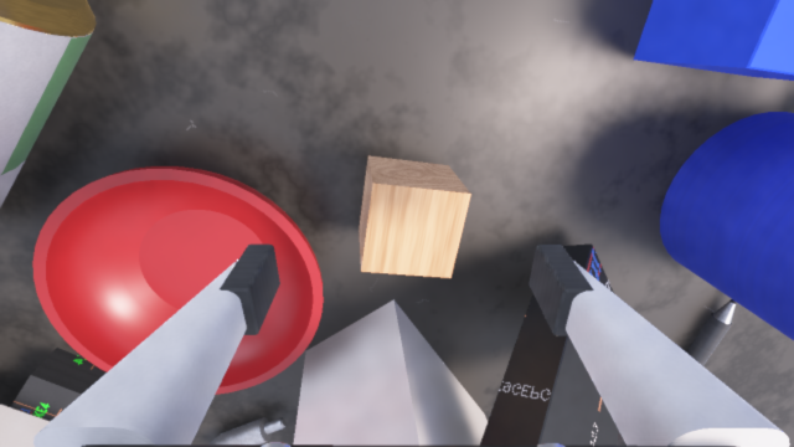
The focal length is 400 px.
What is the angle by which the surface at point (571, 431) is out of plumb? 41 degrees
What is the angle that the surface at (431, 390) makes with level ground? 90 degrees
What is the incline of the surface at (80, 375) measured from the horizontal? 90 degrees
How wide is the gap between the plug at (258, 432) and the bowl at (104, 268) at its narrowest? 2 inches
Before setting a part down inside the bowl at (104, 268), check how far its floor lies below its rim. 1 inch
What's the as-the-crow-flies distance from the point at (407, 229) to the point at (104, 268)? 5 inches
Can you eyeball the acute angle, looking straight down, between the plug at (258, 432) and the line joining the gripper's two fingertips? 21 degrees
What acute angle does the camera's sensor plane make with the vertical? 64 degrees
